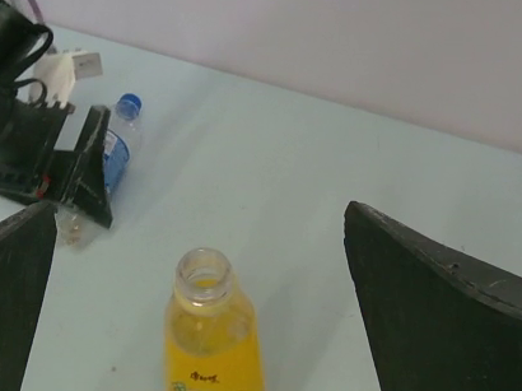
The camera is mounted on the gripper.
lateral gap from the gripper to the uncapped yellow bottle	0.7cm to the right
sensor-to-uncapped yellow bottle distance	26.7cm
